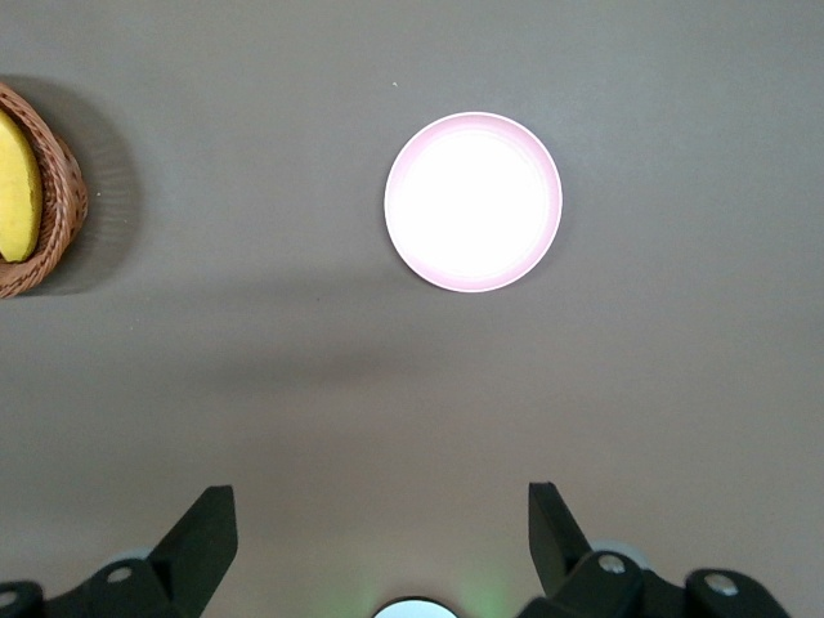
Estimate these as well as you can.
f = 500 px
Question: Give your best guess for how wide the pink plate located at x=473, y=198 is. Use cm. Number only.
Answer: 19.8

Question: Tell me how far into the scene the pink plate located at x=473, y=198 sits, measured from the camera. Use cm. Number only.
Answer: 56.9

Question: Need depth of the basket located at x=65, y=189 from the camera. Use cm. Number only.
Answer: 52.7

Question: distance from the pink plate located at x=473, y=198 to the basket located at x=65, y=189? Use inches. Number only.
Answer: 17.4

